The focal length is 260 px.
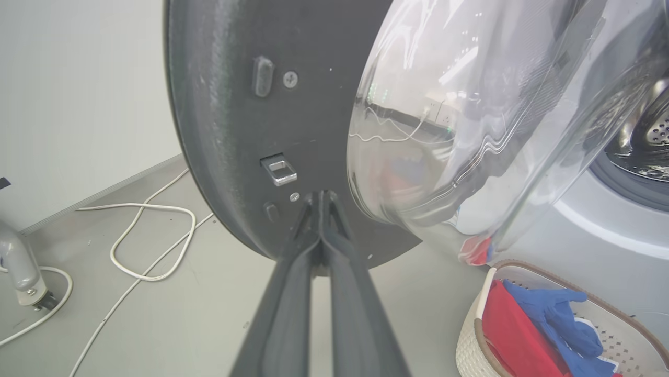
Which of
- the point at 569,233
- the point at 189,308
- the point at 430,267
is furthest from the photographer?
the point at 430,267

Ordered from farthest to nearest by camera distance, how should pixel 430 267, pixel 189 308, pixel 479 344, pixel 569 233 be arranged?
pixel 430 267 → pixel 189 308 → pixel 569 233 → pixel 479 344

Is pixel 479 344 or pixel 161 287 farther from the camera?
pixel 161 287

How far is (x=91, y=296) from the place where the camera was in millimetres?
559

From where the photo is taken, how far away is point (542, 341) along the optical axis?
0.385 meters

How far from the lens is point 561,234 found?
0.471m

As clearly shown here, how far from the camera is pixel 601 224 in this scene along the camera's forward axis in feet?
1.418

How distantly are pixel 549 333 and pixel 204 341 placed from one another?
616 mm

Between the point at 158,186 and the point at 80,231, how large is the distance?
0.240 m

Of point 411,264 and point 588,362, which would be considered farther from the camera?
point 411,264

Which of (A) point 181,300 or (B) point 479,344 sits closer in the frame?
(B) point 479,344

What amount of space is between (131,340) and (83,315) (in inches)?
5.80

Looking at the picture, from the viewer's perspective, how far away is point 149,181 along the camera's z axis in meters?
0.882

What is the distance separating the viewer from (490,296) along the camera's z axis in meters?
0.453

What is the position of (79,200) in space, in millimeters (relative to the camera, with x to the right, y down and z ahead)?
(-707, 53, 687)

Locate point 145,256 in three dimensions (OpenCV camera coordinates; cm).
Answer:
(-48.2, 19.4, 64.4)

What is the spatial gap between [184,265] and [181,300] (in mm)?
93

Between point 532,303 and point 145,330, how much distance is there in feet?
2.382

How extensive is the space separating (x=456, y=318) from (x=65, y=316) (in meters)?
0.853

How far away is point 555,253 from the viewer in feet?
1.623

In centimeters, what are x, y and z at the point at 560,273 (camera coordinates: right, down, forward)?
(47.3, 19.1, 50.9)

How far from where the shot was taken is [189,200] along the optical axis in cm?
80.7

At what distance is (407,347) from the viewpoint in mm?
499
